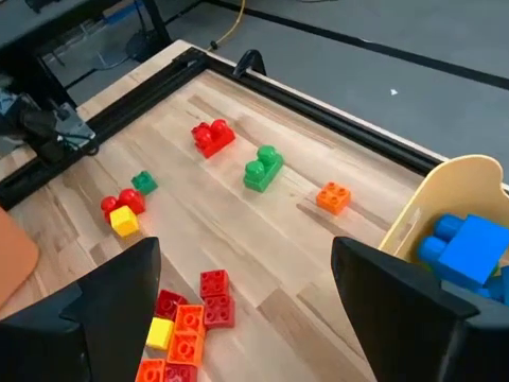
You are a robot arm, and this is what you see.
Prompt: Suppose the lens is sharp at the distance of the blue block @ (463, 265). Is the green block @ (261, 169) blurry from being in front of the focus or behind the focus?
(A) in front of the focus (B) behind the focus
Response: B

Prompt: Is `depth(the blue block @ (463, 265)) - depth(the green block @ (261, 169))` positive or negative?
(A) negative (B) positive
Response: A

Prompt: To push the blue block @ (463, 265) away from the green block @ (261, 169), which side of the blue block @ (463, 265) does my hand go on, left or right, from the camera's view?
(A) right (B) left
Response: B

Prompt: With a barrier placed midway between the blue block @ (463, 265) and the green block @ (261, 169), which side of it in the image, right or left, would the arm reach to grab the blue block @ (463, 265)?
(A) right (B) left
Response: A

Prompt: If the screen darkens row by row starting at the bottom, which of the green block @ (261, 169) or the blue block @ (463, 265) goes dark first?
(A) the blue block (B) the green block
Response: A

